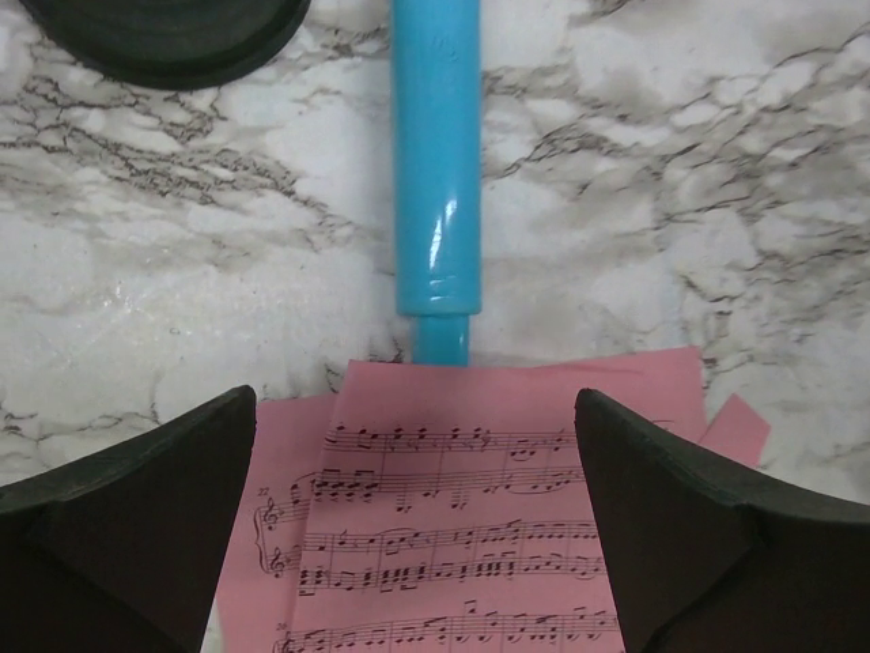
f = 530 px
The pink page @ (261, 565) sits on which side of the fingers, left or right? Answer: left
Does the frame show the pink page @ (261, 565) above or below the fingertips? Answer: Below.
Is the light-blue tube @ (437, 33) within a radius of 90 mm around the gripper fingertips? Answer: Nope.
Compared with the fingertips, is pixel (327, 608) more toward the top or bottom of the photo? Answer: Bottom.
